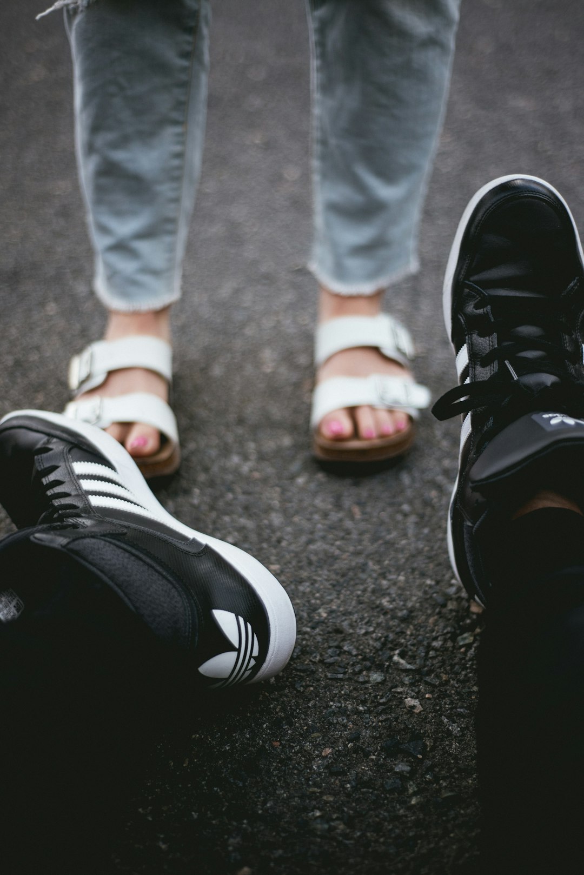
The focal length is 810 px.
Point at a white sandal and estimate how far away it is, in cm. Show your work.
Position in the image: (366, 386)
Opposite edges: (363, 460), (367, 317)
Apparent span = sqrt((367 - 363)^2 + (460 - 317)^2) = 143 px
Real span ≈ 12.9 cm
Distance = focal length * real span / apparent span = 810 * 12.9 / 143 = 73.1 cm
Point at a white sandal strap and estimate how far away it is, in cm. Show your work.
Position in the image: (369, 395)
Opposite edges: (312, 397), (429, 392)
Apparent span = sqrt((429 - 312)^2 + (397 - 392)^2) = 117 px
Real span ≈ 10.4 cm
Distance = focal length * real span / apparent span = 810 * 10.4 / 117 = 72.0 cm
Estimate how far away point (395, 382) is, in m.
0.733
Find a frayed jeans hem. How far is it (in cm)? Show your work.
Position in the image: (363, 286)
Opposite edges: (319, 284), (417, 272)
Apparent span = sqrt((417 - 319)^2 + (284 - 272)^2) = 99 px
Real span ≈ 9.1 cm
Distance = focal length * real span / apparent span = 810 * 9.1 / 99 = 74.5 cm
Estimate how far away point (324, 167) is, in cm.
71.9
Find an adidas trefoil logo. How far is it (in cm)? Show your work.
Position in the image: (232, 658)
Opposite edges: (226, 686), (238, 616)
Apparent span = sqrt((238 - 226)^2 + (686 - 616)^2) = 71 px
Real span ≈ 4.6 cm
Distance = focal length * real span / apparent span = 810 * 4.6 / 71 = 52.5 cm
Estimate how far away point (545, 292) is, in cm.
64.6
